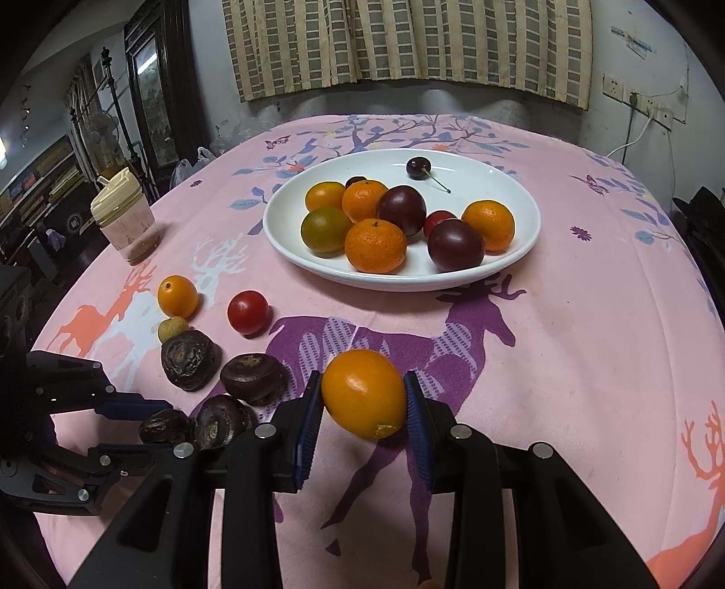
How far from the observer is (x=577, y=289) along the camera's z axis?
0.176 m

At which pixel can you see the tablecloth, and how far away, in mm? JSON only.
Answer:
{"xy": [566, 340], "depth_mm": 151}

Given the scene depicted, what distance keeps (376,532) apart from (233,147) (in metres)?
1.374

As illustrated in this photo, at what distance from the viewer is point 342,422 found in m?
0.105

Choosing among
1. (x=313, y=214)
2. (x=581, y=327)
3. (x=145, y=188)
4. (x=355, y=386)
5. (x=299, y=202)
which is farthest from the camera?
(x=145, y=188)

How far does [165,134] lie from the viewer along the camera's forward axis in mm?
1070

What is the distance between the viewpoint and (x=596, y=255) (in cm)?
19.6

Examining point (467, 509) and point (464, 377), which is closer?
point (467, 509)

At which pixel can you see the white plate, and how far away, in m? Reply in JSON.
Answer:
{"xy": [521, 253], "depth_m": 0.162}

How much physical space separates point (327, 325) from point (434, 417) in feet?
0.370

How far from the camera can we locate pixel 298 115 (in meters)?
1.024

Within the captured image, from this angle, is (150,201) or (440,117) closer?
(440,117)

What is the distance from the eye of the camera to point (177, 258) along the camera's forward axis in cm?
27.1

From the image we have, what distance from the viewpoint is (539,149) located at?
386mm

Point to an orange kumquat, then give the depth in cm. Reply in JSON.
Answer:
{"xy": [364, 393], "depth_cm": 9.9}

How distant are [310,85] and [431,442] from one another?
44.23 inches

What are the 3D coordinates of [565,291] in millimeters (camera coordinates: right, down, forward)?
(156, -13, 176)

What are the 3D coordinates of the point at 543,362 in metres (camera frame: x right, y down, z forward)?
(0.110, 0.033, 0.144)

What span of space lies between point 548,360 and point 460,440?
112mm

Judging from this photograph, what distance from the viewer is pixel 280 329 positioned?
0.188 metres
